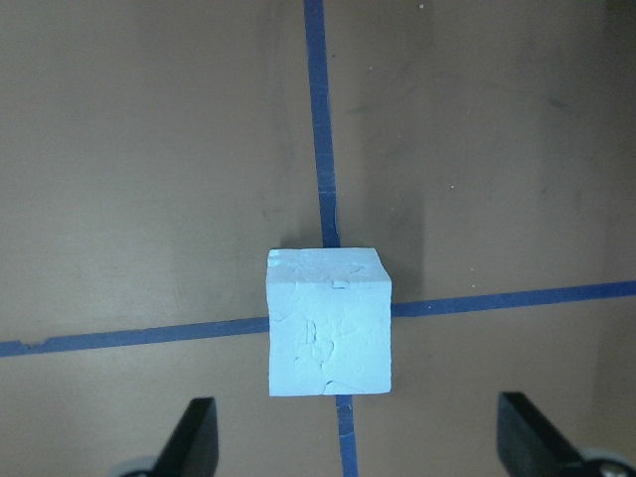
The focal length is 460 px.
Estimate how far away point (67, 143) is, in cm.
24.8
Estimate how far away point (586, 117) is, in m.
0.256
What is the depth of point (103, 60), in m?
0.238
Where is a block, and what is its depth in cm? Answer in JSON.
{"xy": [328, 293], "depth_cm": 21.6}
